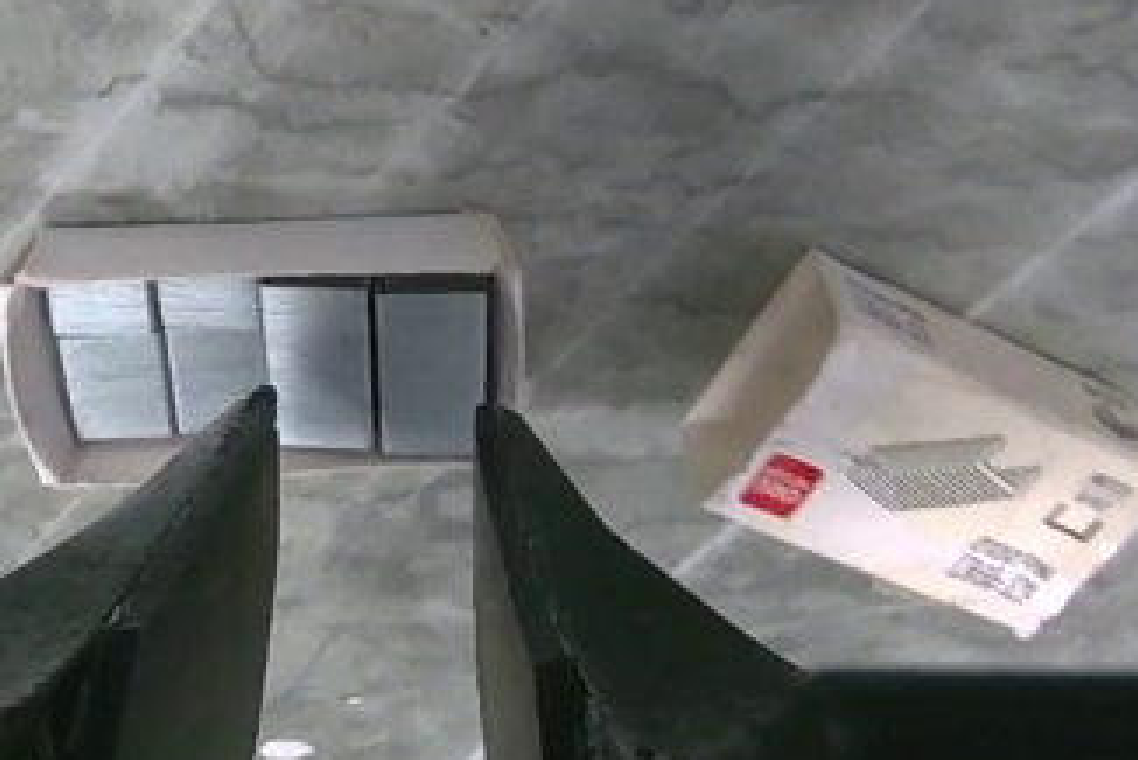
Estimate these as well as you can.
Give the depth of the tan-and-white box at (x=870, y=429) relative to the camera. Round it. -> approx. 17 cm
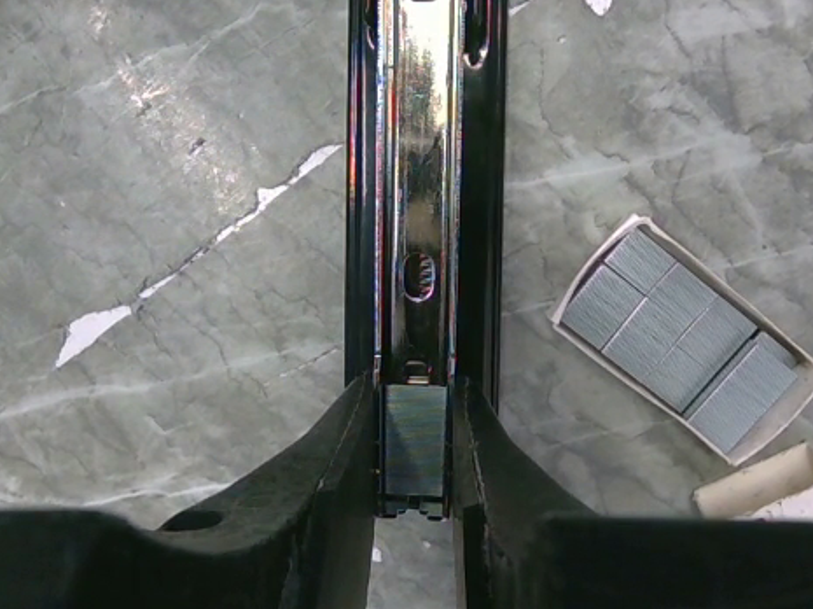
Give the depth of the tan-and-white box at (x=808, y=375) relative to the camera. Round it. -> approx. 15 cm
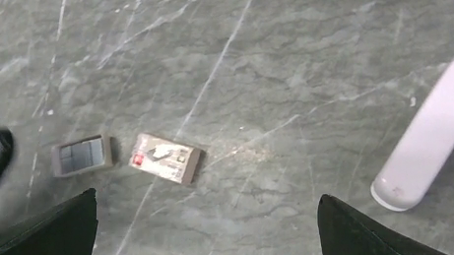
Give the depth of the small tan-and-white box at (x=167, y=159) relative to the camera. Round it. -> approx. 32 cm
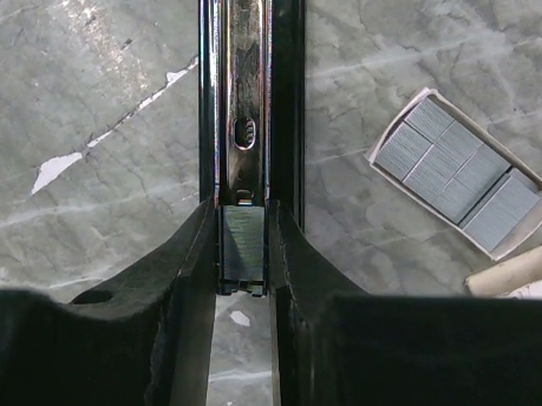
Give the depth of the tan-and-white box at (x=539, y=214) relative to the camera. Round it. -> approx. 15 cm
